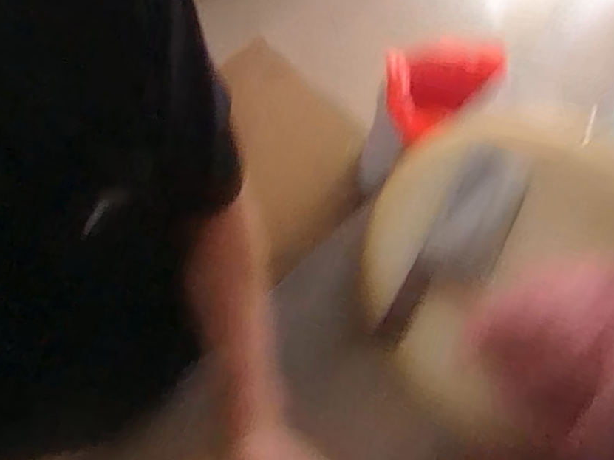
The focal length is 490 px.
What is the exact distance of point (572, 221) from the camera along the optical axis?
631 millimetres

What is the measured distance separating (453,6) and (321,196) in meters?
1.466

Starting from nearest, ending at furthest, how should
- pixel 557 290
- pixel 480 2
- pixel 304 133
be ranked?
1. pixel 557 290
2. pixel 304 133
3. pixel 480 2

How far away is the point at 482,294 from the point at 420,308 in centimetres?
7.5

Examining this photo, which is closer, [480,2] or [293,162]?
[293,162]

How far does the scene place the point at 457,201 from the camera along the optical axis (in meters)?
0.668

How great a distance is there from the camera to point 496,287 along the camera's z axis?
637 millimetres

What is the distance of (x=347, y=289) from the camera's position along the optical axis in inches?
26.18

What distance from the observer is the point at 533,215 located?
0.646 m

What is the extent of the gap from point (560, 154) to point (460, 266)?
184 mm

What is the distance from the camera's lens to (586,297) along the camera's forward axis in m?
0.610

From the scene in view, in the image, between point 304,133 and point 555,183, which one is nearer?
point 555,183

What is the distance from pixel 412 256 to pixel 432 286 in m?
0.045

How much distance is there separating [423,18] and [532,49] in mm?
553

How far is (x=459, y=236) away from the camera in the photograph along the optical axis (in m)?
0.661

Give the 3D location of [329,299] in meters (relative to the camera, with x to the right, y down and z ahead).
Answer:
(0.029, 0.092, 0.665)

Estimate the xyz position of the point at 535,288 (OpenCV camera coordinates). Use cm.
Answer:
(27.1, 6.9, 62.7)

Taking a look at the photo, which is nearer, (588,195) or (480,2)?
(588,195)

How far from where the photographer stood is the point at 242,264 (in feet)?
1.356

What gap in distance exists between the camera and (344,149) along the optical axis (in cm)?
157.2

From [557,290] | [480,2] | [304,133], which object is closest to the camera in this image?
[557,290]

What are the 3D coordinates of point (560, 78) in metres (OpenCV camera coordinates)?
(1.084, -0.657, 2.217)

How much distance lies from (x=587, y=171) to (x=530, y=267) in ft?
0.438
